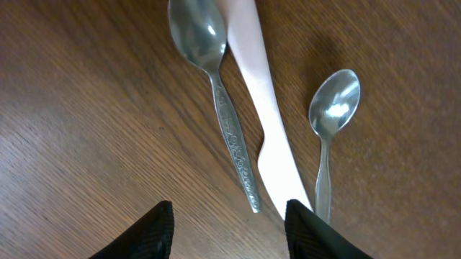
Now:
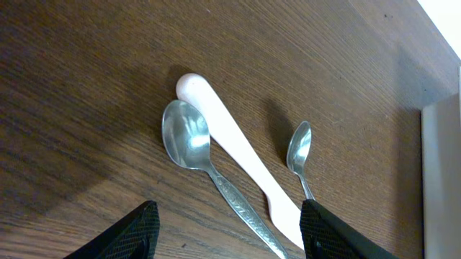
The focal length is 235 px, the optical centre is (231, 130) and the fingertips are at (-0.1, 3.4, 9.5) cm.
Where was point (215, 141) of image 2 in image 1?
[231, 52]
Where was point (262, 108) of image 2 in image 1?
[311, 43]
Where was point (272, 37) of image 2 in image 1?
out of view
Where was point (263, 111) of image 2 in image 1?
[311, 47]
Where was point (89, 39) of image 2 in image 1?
out of view
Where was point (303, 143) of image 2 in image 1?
[338, 99]
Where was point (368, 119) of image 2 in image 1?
out of view
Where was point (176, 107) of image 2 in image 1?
out of view
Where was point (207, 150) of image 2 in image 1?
[219, 56]
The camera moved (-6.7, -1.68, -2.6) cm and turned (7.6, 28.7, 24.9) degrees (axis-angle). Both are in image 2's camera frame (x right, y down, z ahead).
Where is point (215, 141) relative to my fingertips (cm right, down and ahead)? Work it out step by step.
In image 1: (231, 52)
Lens distortion: small
Without the rotation = (231, 52) rotated by (-7.6, -28.7, -24.9) degrees = (76, 111)
Parallax in x = 76 - 215 = -139 px
Pixels from centre = 76 - 231 = -155 px
Depth = (focal length · move right - pixels from centre · move ahead) / parallax = (235 · (-6.7) - (-155) · (-2.6)) / (-139) = (-1574.5 - 403) / (-139) = -1977.5 / (-139) = 14.2 cm
Right of the camera = (x - centre x) · depth / focal length = (215 - 231) · 14.2 / 235 = -1.0 cm
Down from the camera = (y - centre y) · depth / focal length = (141 - 130) · 14.2 / 235 = 0.7 cm
From the fingertips = (right, down, depth) - fingertips = (-1.0, 0.7, 14.2) - (-0.1, 3.4, 9.5) = (-0.9, -2.7, 4.7) cm
Would closing now pinch that exact spot? no
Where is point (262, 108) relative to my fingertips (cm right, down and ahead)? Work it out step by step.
In image 1: (311, 43)
Lens distortion: small
Without the rotation = (311, 43) rotated by (-7.6, -28.7, -24.9) degrees = (157, 78)
Parallax in x = 157 - 262 = -105 px
Pixels from centre = 157 - 231 = -74 px
Depth = (focal length · move right - pixels from centre · move ahead) / parallax = (235 · (-6.7) - (-74) · (-2.6)) / (-105) = (-1574.5 - 192.4) / (-105) = -1766.9 / (-105) = 16.8 cm
Right of the camera = (x - centre x) · depth / focal length = (262 - 231) · 16.8 / 235 = 2.2 cm
Down from the camera = (y - centre y) · depth / focal length = (108 - 130) · 16.8 / 235 = -1.6 cm
From the fingertips = (right, down, depth) - fingertips = (2.2, -1.6, 16.8) - (-0.1, 3.4, 9.5) = (2.3, -5.0, 7.3) cm
Would closing now pinch that exact spot? no
